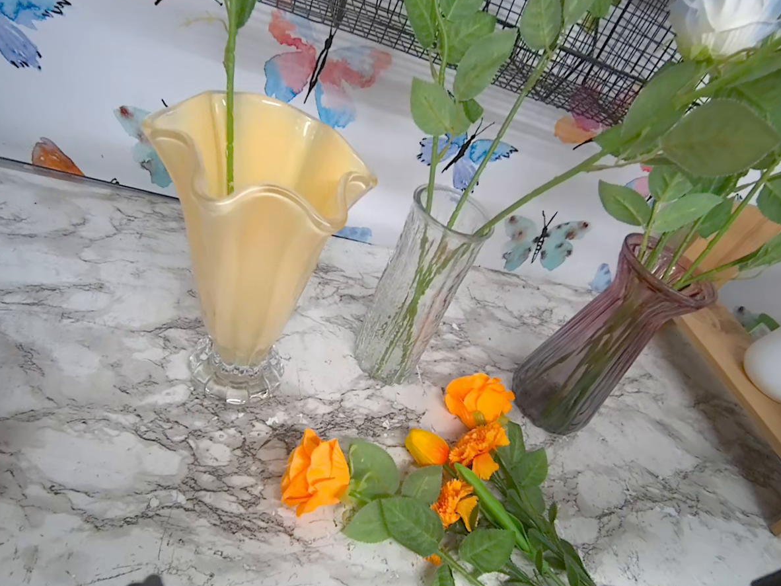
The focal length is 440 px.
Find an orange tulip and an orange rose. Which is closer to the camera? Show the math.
Orange tulip: pixel (427, 447), depth ≈ 42.6 cm
Orange rose: pixel (318, 474), depth ≈ 35.6 cm
Comparison: 35.6 < 42.6
Answer: orange rose
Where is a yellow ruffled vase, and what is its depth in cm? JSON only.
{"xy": [260, 232], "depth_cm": 27.6}
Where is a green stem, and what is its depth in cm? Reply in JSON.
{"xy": [450, 559], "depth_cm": 37.7}
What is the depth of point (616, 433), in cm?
56.8
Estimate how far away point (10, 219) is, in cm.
47.4
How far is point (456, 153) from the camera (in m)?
0.621
